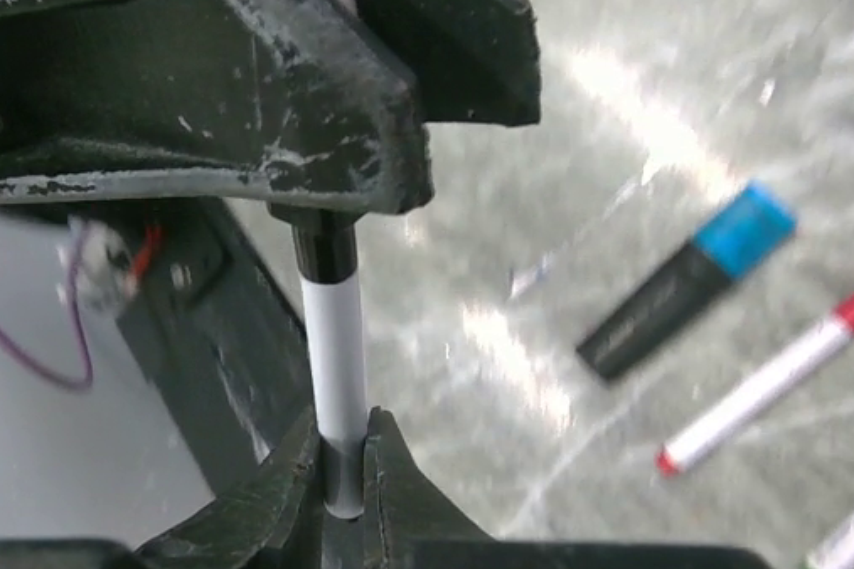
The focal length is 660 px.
Find the left/right offset of the white pen at (332, 362) relative to the tips of the gripper. In mm, please. Reply in plain English.
=> It comes to 1 millimetre left.
How far is the blue marker at (683, 281) from the end effector fingertips in mm? Reply in plain English.
=> 203 millimetres away.
